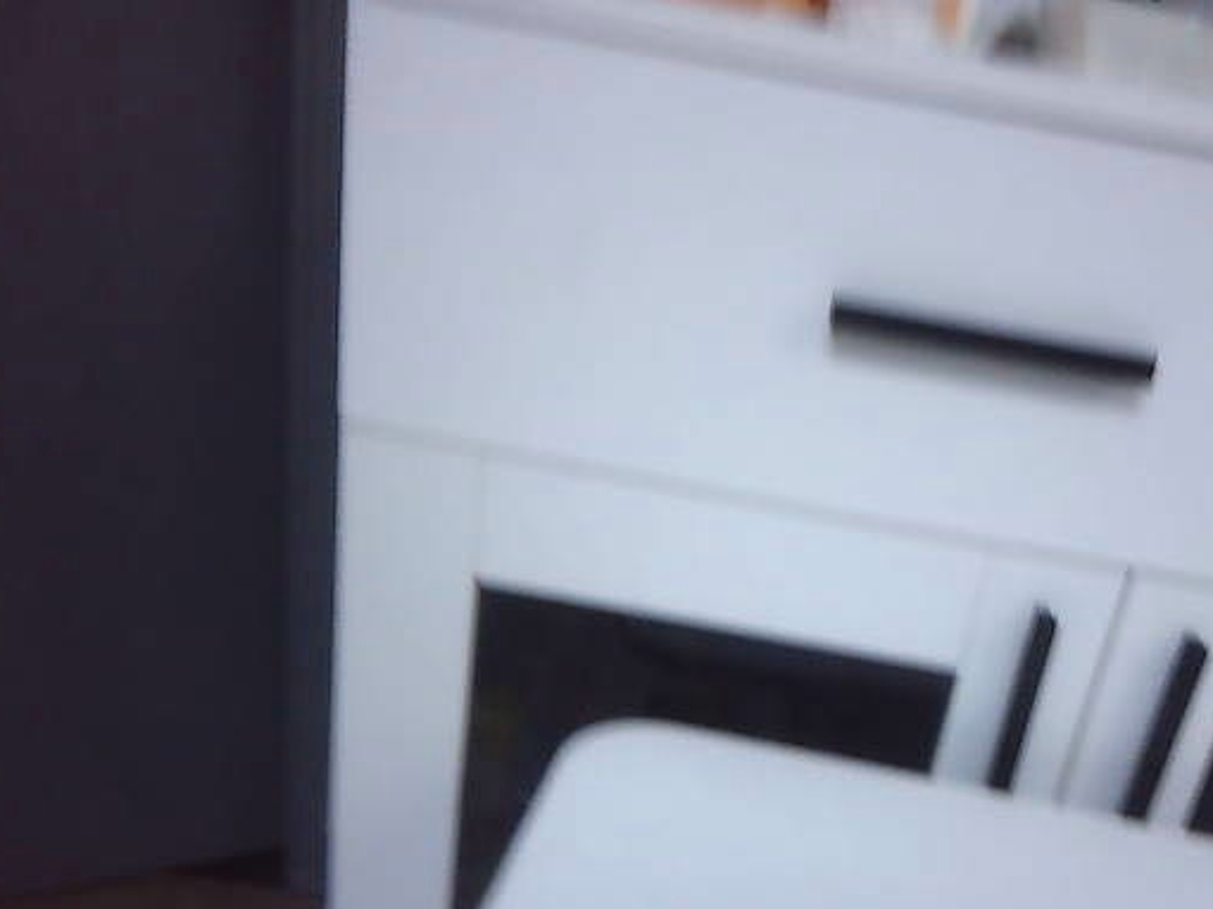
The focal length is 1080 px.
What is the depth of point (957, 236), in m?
0.487
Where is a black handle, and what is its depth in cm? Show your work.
Location: (1111, 367)
Edges: (831, 314), (1152, 373)
Apparent span = √((1152 − 831)² + (373 − 314)²) = 326 px
Actual span ≈ 14.7 cm
Depth = focal length × actual span ÷ apparent span = 1080 × 14.7 ÷ 326 = 48.7 cm
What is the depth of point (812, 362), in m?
0.512
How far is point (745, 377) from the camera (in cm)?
51.7
